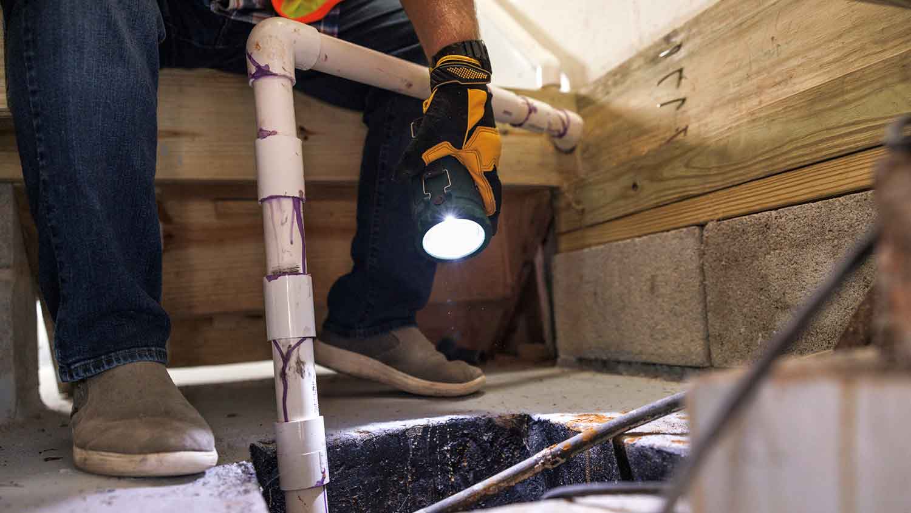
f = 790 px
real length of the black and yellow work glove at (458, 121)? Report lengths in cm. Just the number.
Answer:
25.5
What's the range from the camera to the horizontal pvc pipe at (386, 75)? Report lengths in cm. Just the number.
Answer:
122.7
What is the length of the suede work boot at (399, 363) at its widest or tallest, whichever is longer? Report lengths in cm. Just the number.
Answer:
29.3
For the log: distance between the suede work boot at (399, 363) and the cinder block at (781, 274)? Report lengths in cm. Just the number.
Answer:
62.3
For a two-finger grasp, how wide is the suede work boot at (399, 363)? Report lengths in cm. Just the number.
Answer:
10.0
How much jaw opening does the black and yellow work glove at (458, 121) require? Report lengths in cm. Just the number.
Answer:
10.8
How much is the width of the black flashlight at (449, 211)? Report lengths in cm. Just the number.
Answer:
9.3
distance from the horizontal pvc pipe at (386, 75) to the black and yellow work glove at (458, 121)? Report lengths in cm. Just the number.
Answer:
23.6
